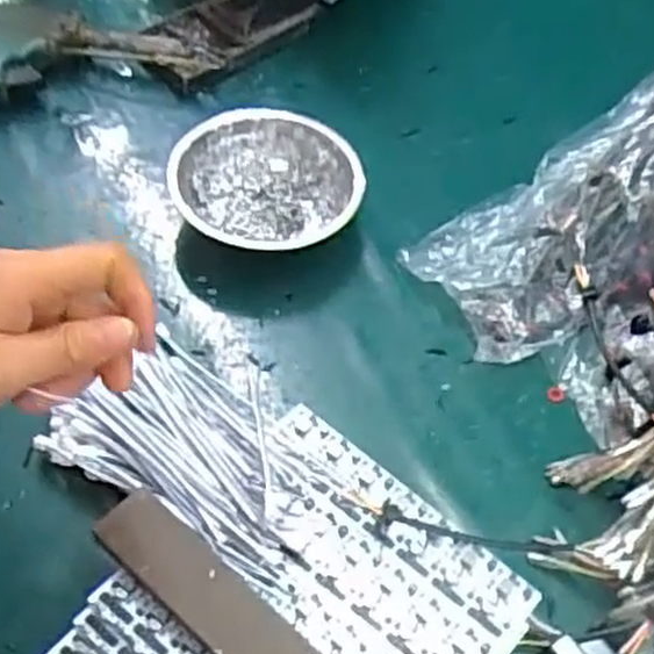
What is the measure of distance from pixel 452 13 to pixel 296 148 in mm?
282

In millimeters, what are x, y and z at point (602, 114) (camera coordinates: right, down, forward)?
(220, -169, 706)

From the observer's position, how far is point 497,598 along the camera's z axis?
46.4 centimetres

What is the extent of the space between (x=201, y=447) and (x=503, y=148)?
1.188 feet

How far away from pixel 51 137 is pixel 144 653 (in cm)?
40.4

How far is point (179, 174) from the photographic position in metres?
0.642

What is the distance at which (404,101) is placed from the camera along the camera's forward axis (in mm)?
739

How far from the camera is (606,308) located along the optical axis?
60.0cm

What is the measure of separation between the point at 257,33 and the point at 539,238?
0.958 ft

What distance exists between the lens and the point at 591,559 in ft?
1.592

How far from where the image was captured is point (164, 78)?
0.721 metres

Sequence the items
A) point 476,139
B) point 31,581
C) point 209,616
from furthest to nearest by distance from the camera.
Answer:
point 476,139 > point 31,581 > point 209,616

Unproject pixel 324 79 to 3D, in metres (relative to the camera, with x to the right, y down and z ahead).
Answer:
(-0.001, -0.202, 0.743)

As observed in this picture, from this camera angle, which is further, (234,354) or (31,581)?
(234,354)

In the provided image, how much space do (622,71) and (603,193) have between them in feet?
0.595

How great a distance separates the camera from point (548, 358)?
1.931 ft

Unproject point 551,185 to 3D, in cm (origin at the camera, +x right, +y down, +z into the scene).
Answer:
(16.5, -10.4, 64.9)

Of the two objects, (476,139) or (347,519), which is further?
(476,139)

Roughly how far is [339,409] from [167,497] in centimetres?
13.4

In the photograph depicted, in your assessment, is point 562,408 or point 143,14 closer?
point 562,408

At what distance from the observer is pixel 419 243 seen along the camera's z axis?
0.639m

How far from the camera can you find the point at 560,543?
506mm

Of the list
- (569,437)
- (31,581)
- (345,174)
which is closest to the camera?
(31,581)
